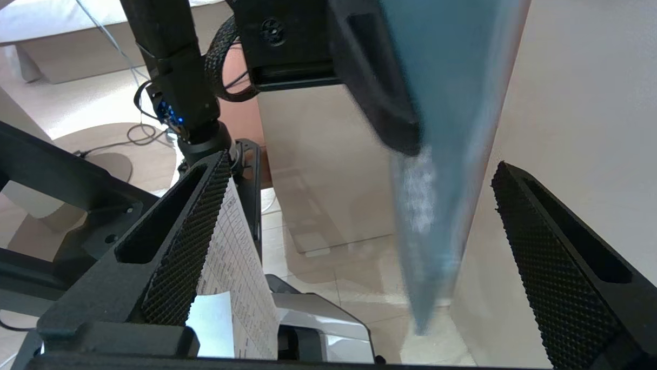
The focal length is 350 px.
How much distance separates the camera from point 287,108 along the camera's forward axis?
2.459ft

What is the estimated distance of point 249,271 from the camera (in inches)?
16.12

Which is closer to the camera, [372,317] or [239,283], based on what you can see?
[239,283]

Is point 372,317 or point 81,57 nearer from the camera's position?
point 372,317

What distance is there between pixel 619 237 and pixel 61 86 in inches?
103.79

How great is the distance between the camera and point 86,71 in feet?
6.537

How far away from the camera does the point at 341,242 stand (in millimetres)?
1071

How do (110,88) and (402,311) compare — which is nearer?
(402,311)

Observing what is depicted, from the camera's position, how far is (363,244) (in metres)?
1.068

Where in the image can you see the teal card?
(447, 152)

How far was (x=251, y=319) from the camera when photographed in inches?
15.85

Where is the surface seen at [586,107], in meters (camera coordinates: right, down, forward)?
(0.215, -0.064, 0.290)

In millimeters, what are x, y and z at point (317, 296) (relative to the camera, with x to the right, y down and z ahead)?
(-26, 243, 766)

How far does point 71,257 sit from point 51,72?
7.676 feet

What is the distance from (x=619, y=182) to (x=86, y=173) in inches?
15.62

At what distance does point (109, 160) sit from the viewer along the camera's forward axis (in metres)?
1.543

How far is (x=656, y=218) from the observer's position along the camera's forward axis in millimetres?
251

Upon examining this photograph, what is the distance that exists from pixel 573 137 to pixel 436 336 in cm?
69.3
